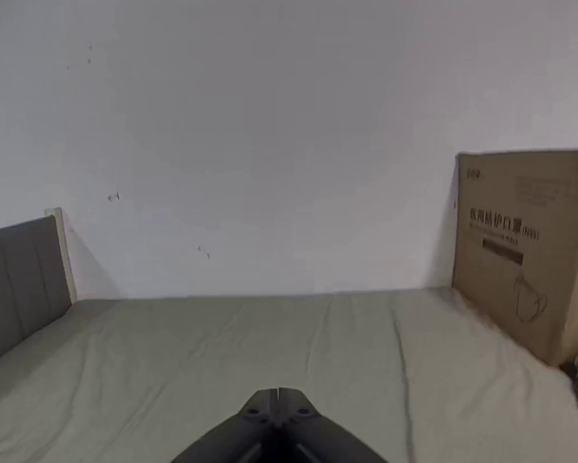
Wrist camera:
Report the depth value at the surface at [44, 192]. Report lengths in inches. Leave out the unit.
41.6
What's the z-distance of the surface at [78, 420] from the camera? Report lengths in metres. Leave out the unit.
0.456
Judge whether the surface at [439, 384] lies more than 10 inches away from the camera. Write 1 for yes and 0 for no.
1
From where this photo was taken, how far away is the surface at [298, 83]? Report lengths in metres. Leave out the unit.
1.016
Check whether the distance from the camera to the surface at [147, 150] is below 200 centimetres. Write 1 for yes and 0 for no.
1
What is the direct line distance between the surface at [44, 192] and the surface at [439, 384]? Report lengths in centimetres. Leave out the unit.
146.7
